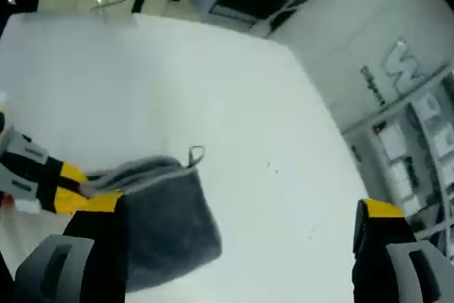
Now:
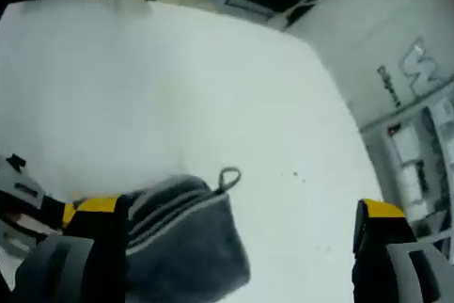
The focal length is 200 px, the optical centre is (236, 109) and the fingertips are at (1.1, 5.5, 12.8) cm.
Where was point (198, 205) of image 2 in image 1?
[170, 174]
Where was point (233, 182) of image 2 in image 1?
[200, 157]
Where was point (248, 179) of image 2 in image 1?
[226, 166]
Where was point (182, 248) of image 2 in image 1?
[157, 211]
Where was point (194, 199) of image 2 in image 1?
[167, 170]
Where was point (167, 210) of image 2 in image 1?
[143, 176]
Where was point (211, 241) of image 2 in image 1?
[183, 209]
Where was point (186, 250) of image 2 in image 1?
[161, 213]
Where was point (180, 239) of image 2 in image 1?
[155, 201]
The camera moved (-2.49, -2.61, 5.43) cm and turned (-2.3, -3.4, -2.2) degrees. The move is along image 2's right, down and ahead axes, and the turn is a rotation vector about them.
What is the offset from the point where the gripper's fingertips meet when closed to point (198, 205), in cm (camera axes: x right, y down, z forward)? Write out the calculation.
In image 1: (170, 174)
Lens distortion: too large to triangulate
Depth by eye ≈ 22.0 cm
Right of the camera ≈ -4.5 cm
Down from the camera ≈ 11.7 cm
From the fingertips = (right, down, depth) − fingertips = (-4.5, 11.7, 22.0) − (1.1, 5.5, 12.8) = (-5.6, 6.2, 9.2) cm
If I closed now, would that point be between the fingertips? no
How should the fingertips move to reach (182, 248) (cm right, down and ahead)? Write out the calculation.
In image 1: (157, 211)
Lens distortion: too large to triangulate
Depth by eye ≈ 18.4 cm
Right of the camera ≈ -6.2 cm
Down from the camera ≈ 16.2 cm
From the fingertips = (right, down, depth) − fingertips = (-6.2, 16.2, 18.4) − (1.1, 5.5, 12.8) = (-7.3, 10.7, 5.6) cm
If I closed now, would that point be between the fingertips? no
